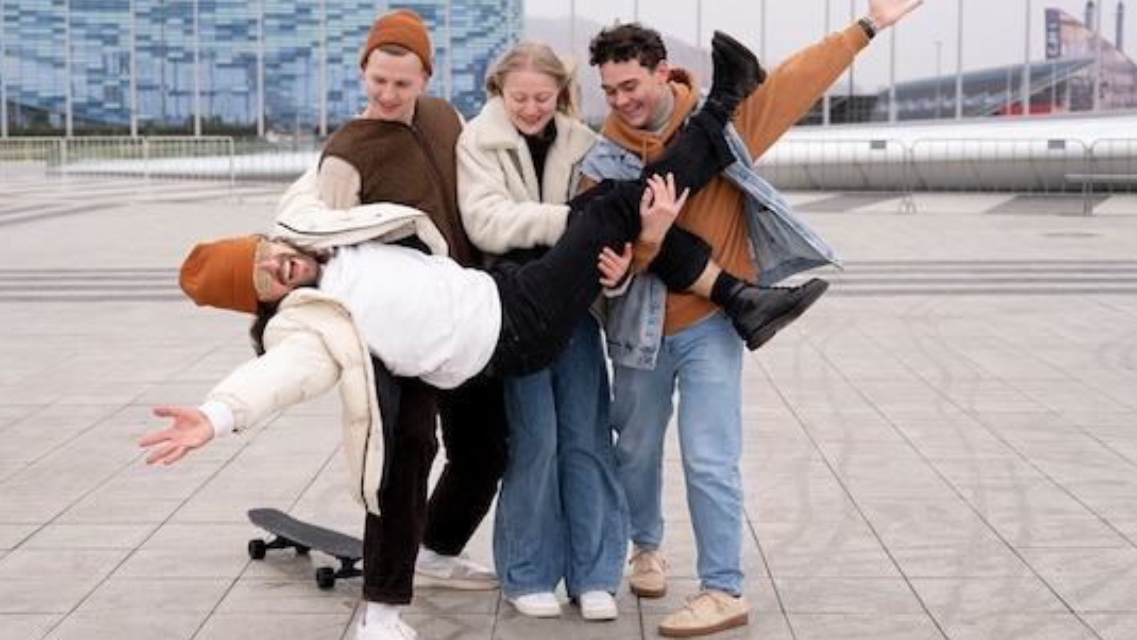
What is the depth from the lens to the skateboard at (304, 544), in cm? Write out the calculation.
Edges: (247, 516), (362, 556)
Real size across the line of sight ≈ 37.0 cm
Size in pixels = √((362 − 247)² + (556 − 516)²) = 122 px
Focal length ≈ 1650 px
Depth = focal length × real size / size in pixels = 1650 × 37.0 / 122 = 500.4 cm
